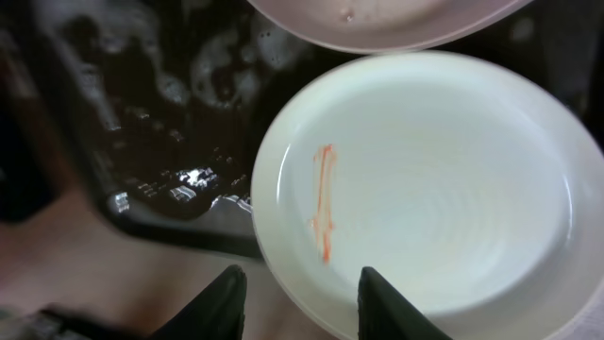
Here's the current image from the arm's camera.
A string stretched from the spot at pixel (208,88) to the spot at pixel (222,315) would measure 0.183 meters.
Of the spot at pixel (97,268) and the spot at pixel (358,43), the one nearer the lens is the spot at pixel (358,43).
The distance of the spot at pixel (97,268) from the spot at pixel (502,213) is about 0.487 meters.
From where the picture was taken, the spot at pixel (222,315) is about 0.073 meters away.
Measured point to point, the spot at pixel (358,43) and the spot at pixel (130,26) are 0.176 meters apart.
